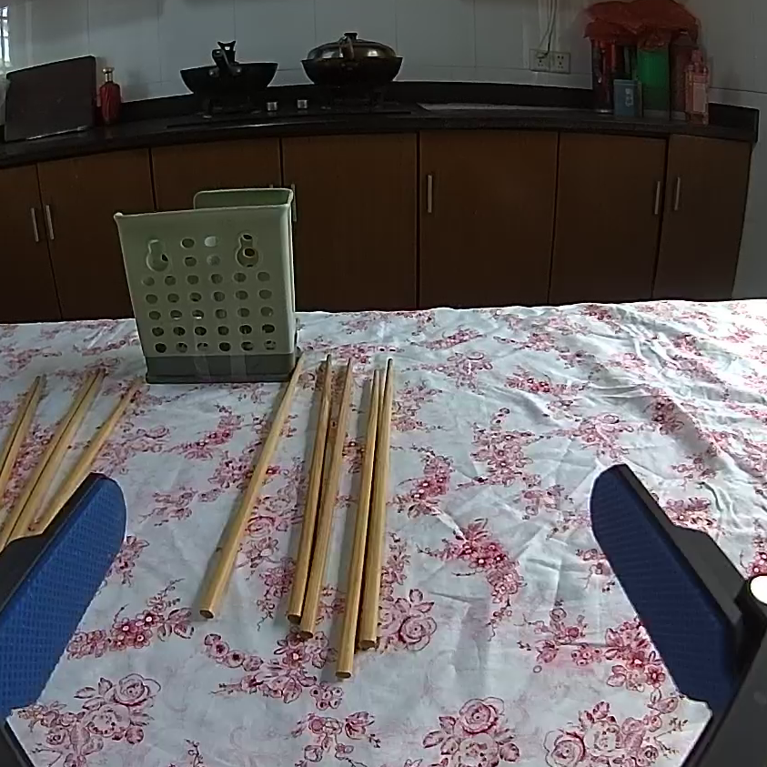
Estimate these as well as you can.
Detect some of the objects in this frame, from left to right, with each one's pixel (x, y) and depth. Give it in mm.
black cutting board: [60, 96], 1830 mm
red bottle: [109, 100], 1846 mm
wooden chopstick: [222, 564], 258 mm
black wok: [227, 82], 1566 mm
gas stove: [287, 107], 1641 mm
wooden chopstick: [337, 438], 362 mm
black wok: [350, 63], 1569 mm
wooden chopstick: [361, 512], 296 mm
wooden chopstick: [376, 535], 281 mm

